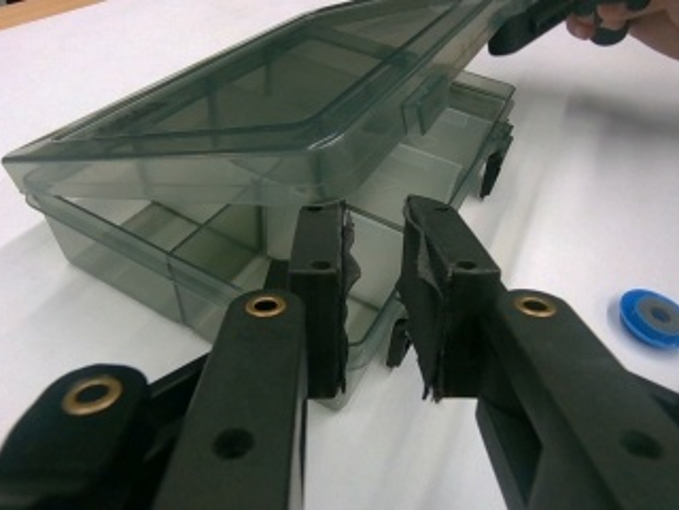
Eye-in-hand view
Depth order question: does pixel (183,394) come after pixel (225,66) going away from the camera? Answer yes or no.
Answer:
No
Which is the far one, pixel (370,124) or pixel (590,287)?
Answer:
Pixel (590,287) is further.
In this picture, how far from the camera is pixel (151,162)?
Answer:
The camera is 0.120 m from pixel (151,162).
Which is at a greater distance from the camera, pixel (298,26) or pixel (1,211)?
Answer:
Pixel (298,26) is the farther one.
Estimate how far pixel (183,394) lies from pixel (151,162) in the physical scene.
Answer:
My estimate is 0.071 m.
